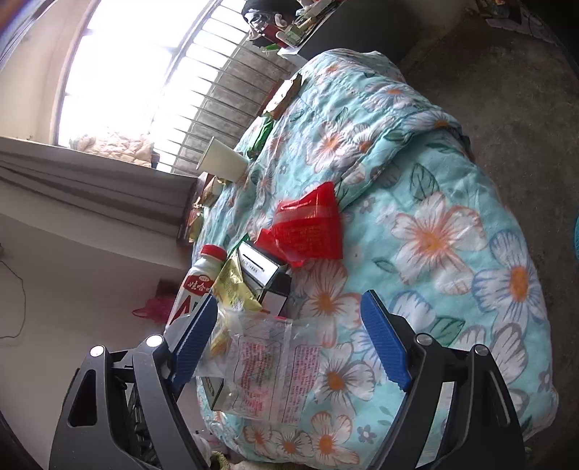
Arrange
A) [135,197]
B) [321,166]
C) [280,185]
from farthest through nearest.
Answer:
[135,197]
[280,185]
[321,166]

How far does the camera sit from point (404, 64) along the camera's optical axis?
0.69 m

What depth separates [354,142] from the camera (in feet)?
0.61

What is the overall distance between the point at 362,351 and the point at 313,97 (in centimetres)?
30.1

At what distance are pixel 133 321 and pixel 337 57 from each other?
1935mm

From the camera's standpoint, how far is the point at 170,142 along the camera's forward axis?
6.578 ft

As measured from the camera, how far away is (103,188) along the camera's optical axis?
109.0 centimetres

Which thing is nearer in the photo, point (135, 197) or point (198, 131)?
point (135, 197)

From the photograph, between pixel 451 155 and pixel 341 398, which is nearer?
pixel 451 155

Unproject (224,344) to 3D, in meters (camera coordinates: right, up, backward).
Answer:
(-0.065, -0.108, -0.205)

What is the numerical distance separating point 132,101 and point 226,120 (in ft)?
3.62

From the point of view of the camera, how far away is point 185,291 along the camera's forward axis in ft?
0.90

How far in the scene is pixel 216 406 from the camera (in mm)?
208

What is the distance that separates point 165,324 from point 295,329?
1595 millimetres

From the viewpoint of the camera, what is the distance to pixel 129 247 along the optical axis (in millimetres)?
1184

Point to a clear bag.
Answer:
(267, 365)

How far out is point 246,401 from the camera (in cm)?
16.1

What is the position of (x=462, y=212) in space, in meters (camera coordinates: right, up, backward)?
(0.112, 0.017, -0.109)
